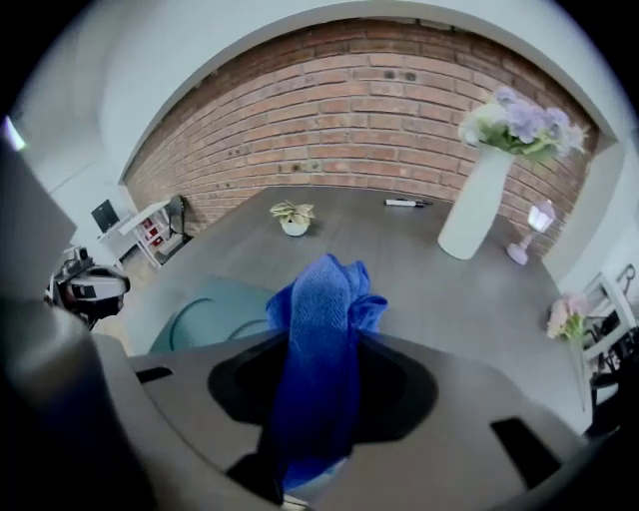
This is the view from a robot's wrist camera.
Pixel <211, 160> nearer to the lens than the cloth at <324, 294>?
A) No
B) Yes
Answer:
A)
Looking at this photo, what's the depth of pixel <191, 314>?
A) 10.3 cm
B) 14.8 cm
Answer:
B)
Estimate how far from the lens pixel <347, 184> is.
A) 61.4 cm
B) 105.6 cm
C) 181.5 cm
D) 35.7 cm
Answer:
A)
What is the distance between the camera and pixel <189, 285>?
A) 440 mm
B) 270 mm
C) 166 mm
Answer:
B)
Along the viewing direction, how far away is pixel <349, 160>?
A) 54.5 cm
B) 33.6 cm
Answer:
A)
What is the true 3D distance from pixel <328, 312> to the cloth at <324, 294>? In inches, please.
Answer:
0.5 in.
